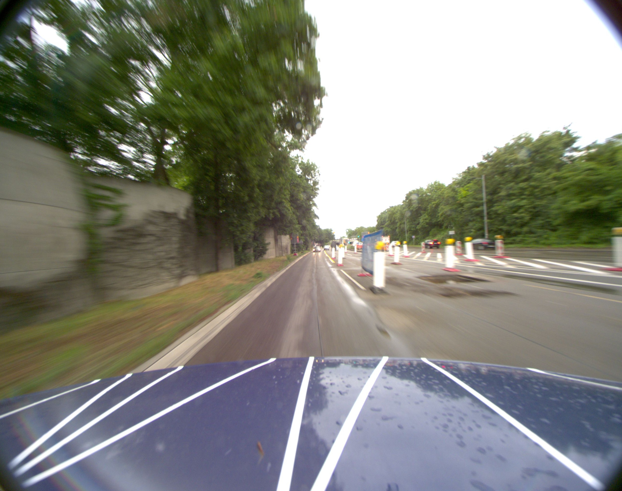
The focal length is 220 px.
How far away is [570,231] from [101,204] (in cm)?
3585

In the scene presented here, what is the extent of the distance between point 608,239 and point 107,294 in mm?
33813

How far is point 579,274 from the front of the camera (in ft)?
27.8

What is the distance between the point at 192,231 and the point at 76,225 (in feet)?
15.5

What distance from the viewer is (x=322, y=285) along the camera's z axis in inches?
354

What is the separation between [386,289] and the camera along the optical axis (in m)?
7.85

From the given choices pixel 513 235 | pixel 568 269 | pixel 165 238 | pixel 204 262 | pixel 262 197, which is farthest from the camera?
pixel 513 235

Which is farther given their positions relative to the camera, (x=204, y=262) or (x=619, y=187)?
(x=619, y=187)

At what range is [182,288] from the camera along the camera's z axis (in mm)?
9205

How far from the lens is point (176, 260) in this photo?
9235 mm

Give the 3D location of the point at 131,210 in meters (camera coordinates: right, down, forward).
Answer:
(-6.57, -1.35, 7.94)

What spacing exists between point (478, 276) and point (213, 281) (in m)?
11.8

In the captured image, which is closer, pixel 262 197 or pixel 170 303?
pixel 170 303

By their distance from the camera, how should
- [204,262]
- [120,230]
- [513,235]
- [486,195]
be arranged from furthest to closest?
[486,195]
[513,235]
[204,262]
[120,230]

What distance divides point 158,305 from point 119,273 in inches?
112

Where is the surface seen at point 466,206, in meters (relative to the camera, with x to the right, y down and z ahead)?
(23.52, -6.34, 33.37)

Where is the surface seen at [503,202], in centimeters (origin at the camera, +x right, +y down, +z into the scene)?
(2465, -584, 2814)

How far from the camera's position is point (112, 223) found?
7.54 metres

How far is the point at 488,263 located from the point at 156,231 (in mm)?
17611

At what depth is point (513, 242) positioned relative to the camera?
27528 millimetres

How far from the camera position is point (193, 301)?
6.43 metres

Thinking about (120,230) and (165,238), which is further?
(165,238)

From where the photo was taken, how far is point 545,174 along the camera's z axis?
79.5 ft
